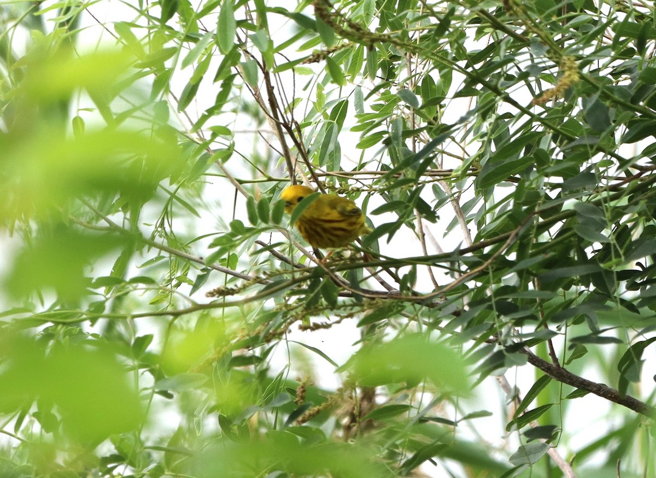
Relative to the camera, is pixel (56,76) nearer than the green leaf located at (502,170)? yes
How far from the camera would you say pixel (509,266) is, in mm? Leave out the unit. 907
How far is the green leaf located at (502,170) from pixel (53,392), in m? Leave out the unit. 0.549
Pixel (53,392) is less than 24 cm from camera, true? no
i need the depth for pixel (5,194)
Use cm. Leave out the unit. 54.2
